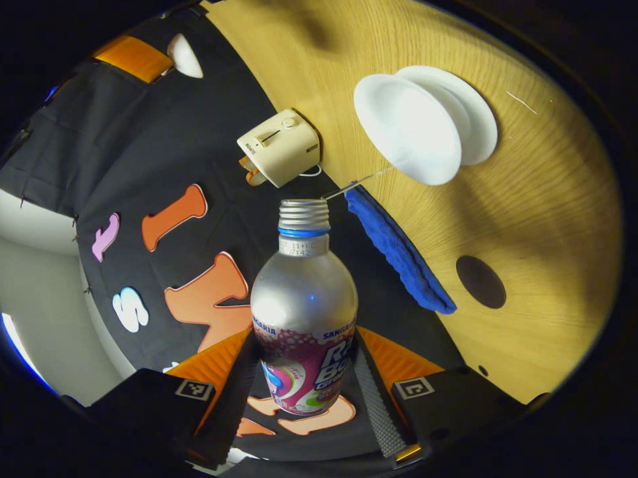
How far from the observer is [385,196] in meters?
0.34

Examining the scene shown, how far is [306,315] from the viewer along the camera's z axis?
89 mm

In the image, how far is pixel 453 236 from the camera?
220mm

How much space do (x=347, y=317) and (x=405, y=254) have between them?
0.31 m

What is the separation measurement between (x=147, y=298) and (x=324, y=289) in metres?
0.81

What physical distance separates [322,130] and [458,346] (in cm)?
72.0

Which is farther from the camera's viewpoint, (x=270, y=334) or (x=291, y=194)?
(x=291, y=194)

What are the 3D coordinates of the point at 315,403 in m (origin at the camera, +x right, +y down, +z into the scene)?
(0.001, 0.135, 0.110)

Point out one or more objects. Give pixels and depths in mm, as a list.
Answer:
- bottle [304, 312]: 89 mm

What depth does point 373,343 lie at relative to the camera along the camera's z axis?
0.345 ft

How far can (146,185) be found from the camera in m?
0.52

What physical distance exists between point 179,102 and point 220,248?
22.24 inches

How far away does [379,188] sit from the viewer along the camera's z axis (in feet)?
1.15

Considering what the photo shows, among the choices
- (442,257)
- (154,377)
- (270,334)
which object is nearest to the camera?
(154,377)

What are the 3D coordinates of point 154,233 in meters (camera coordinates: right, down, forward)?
(-0.566, -0.026, 0.575)

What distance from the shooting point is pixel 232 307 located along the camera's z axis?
52.1cm

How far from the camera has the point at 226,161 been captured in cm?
53.7
